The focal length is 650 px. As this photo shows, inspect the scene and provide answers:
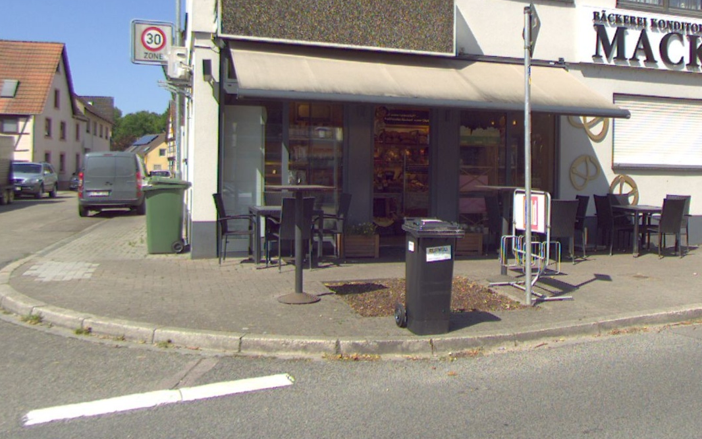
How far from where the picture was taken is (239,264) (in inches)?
348

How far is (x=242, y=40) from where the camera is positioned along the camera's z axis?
9.28 meters

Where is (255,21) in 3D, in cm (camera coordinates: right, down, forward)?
(-132, -263, 892)

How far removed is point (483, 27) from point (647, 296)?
532 centimetres

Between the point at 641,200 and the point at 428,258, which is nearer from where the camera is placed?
the point at 428,258

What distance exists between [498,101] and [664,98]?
16.3ft

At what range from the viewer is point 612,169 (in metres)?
11.4

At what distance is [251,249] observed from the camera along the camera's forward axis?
8.68 m

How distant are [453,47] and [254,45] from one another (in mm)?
3304

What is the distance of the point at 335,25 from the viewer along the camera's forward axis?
9.29 m

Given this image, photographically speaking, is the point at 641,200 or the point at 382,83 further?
the point at 641,200

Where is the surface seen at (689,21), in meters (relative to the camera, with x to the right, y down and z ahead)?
(6.38, -3.57, 11.55)

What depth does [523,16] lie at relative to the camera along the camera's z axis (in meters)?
6.32

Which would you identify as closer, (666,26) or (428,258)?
(428,258)

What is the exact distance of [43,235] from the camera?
1306 centimetres

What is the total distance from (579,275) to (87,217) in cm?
1395

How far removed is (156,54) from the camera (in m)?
10.5

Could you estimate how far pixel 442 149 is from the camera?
1048 centimetres

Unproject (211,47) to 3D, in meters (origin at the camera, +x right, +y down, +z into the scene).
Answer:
(-2.00, -2.38, 9.35)

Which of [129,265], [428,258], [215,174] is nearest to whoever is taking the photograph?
[428,258]

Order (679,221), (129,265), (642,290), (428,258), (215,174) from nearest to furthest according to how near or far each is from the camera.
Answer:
(428,258), (642,290), (129,265), (215,174), (679,221)

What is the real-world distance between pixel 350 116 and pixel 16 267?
191 inches

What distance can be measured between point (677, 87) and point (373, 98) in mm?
6960
